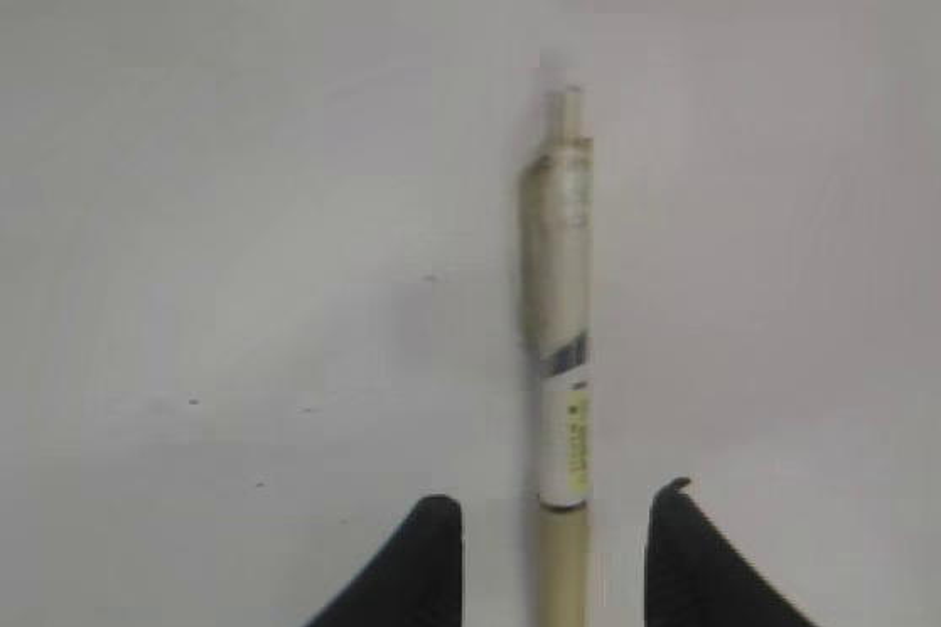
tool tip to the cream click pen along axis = 68 mm.
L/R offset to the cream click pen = Right 3 mm.
